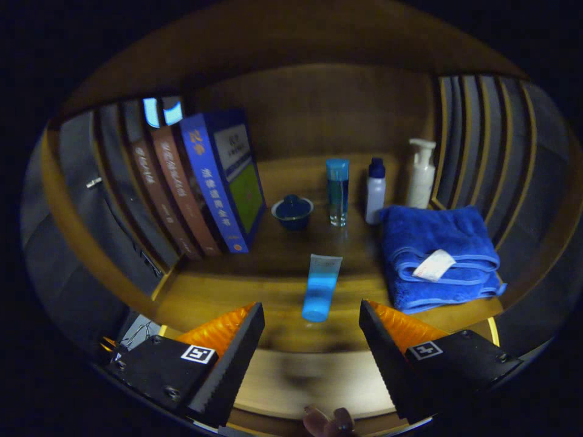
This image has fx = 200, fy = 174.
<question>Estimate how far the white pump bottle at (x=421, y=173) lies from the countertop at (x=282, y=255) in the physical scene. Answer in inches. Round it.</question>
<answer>11 inches.</answer>
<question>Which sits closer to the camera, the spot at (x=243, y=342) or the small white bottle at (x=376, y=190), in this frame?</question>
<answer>The spot at (x=243, y=342).</answer>
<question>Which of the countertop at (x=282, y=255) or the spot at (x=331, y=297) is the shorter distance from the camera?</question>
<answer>The spot at (x=331, y=297).</answer>
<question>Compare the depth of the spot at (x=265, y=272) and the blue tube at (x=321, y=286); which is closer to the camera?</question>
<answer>The blue tube at (x=321, y=286).</answer>
